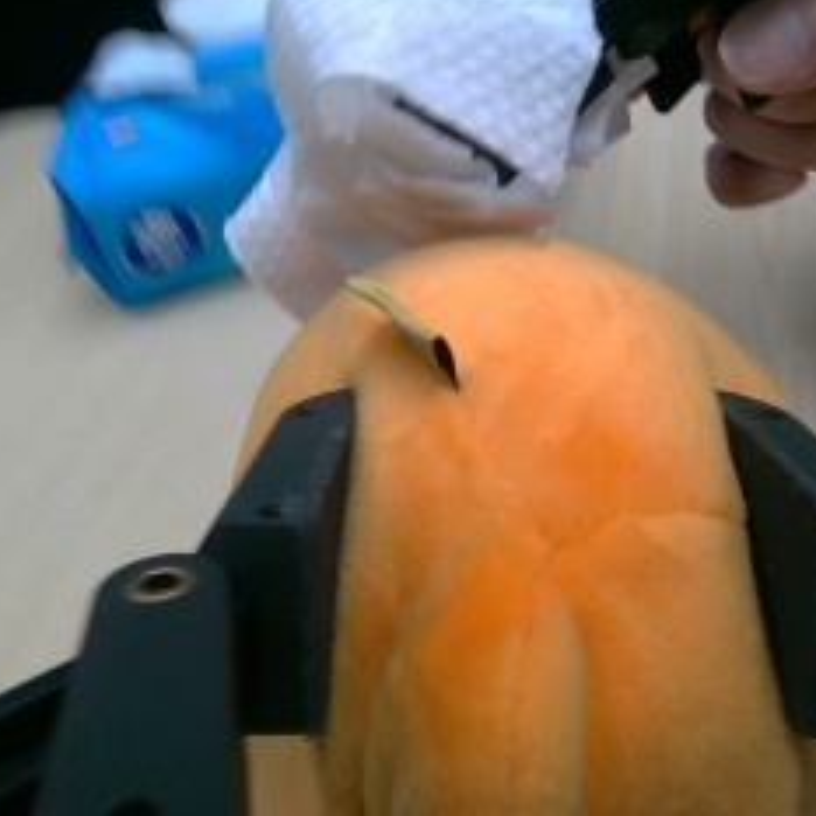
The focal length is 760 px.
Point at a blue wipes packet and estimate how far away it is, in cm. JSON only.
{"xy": [159, 159], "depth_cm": 30.7}
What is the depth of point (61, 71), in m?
1.245
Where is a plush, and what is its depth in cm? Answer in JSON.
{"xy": [558, 688], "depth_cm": 7.2}
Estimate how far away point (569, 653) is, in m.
0.075
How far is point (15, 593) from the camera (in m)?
0.241
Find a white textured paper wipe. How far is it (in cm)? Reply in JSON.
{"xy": [429, 68], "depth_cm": 11.4}
